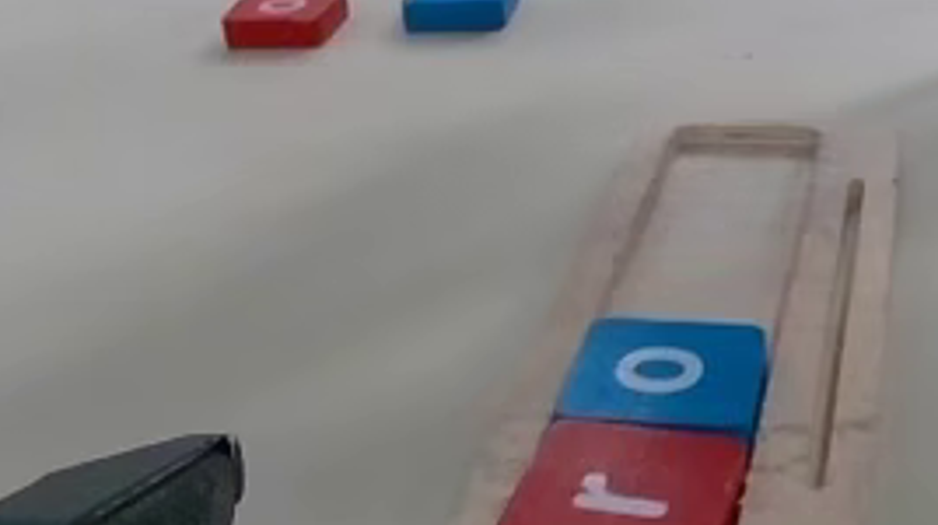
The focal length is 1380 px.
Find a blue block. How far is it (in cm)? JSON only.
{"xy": [694, 376], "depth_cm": 22.8}
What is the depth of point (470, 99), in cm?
36.8
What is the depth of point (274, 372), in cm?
25.7
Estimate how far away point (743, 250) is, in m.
0.283
